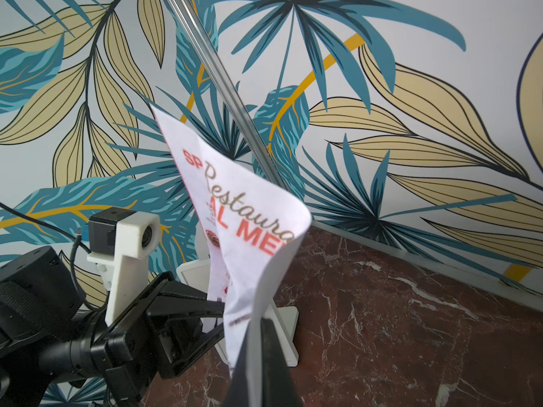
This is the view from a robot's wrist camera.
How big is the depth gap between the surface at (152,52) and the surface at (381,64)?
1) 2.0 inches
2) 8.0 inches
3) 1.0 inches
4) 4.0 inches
2
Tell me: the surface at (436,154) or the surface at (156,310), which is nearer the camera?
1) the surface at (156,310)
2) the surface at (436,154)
1
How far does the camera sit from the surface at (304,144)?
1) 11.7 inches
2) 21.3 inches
2
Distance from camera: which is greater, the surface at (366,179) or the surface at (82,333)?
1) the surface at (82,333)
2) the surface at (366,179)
2
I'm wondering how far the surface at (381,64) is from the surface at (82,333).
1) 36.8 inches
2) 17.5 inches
2
